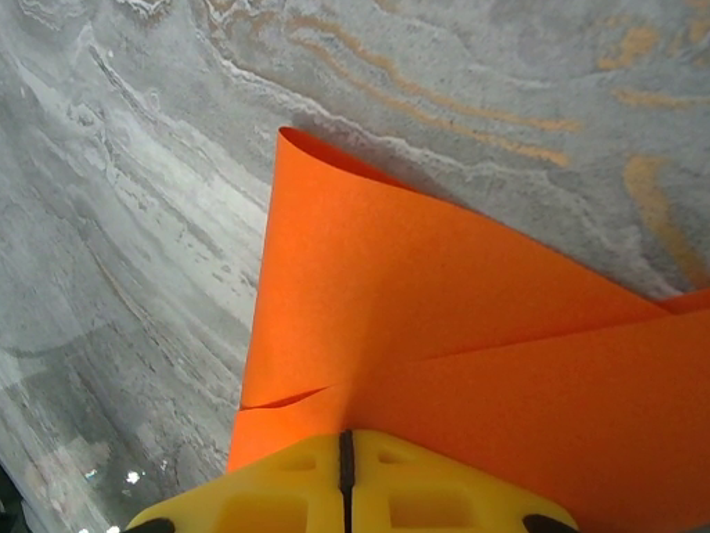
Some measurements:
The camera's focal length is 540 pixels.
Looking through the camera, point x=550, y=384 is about 6.5 cm away.
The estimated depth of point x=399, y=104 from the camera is 6.9 cm.
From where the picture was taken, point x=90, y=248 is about 14.5 cm away.
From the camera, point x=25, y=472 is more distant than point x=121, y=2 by 18.9 cm.
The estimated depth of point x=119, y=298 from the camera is 14.3 cm.
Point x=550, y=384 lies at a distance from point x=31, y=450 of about 28.3 cm.
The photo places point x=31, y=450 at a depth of 26.5 cm.
